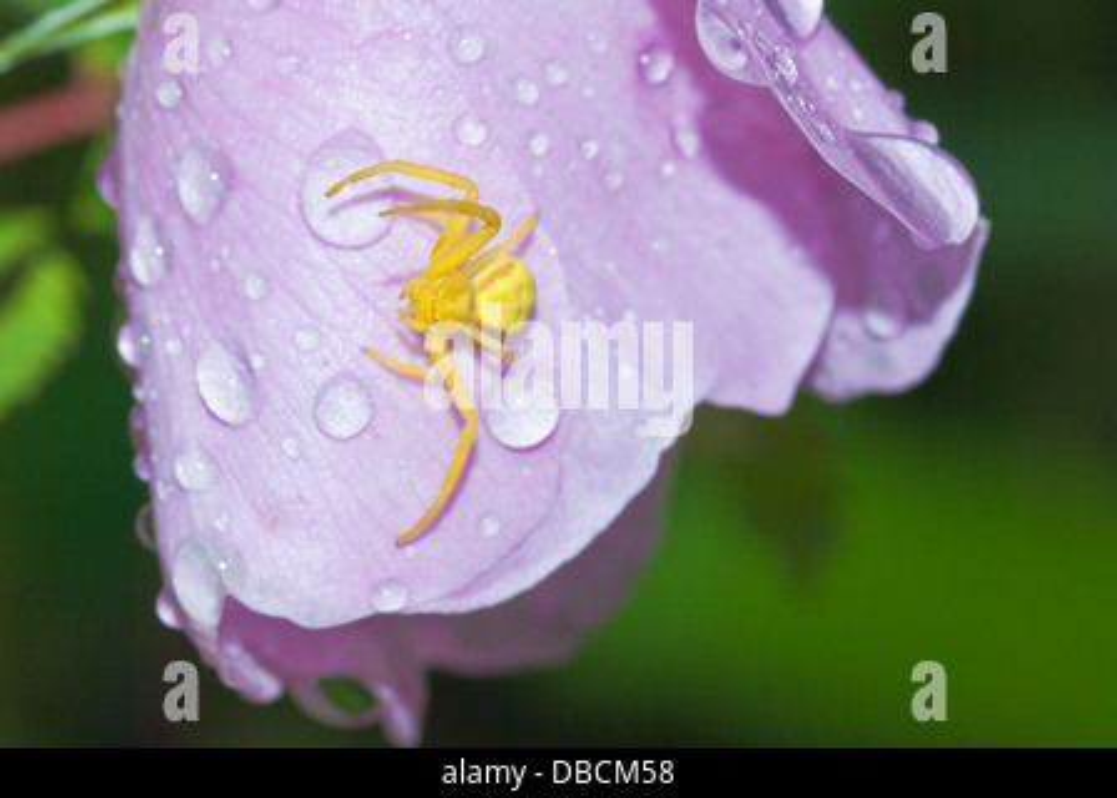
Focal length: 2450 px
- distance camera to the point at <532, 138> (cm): 9.7
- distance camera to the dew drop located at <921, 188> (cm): 9.4
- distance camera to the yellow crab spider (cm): 9.6
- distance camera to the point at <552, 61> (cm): 9.8
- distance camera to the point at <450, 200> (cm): 9.5
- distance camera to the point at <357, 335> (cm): 9.6
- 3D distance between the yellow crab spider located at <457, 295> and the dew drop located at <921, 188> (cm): 1.8
